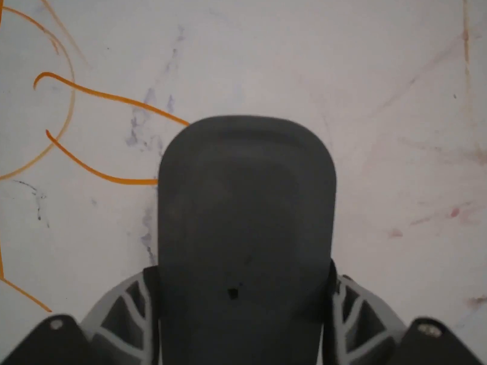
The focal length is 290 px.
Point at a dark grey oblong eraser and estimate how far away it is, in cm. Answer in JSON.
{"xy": [245, 183], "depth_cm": 9.1}
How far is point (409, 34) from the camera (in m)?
0.104
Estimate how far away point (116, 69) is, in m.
0.114
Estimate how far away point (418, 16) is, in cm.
10.2
